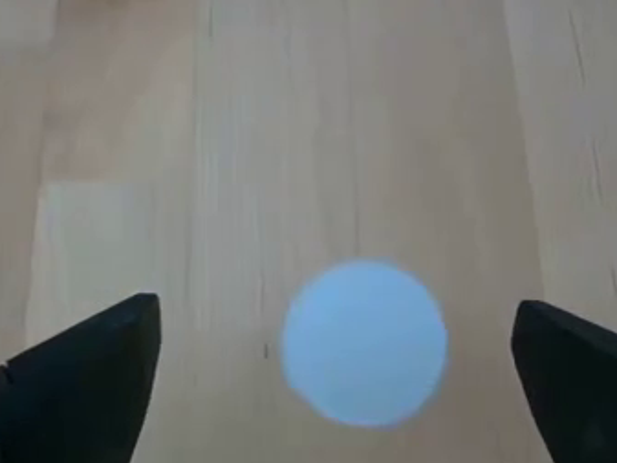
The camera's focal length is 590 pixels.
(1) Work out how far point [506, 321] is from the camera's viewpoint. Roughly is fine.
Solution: 6in
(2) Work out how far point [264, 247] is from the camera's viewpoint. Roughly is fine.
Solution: 6in
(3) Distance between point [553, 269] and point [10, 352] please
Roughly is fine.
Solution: 6in
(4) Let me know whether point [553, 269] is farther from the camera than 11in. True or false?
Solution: false
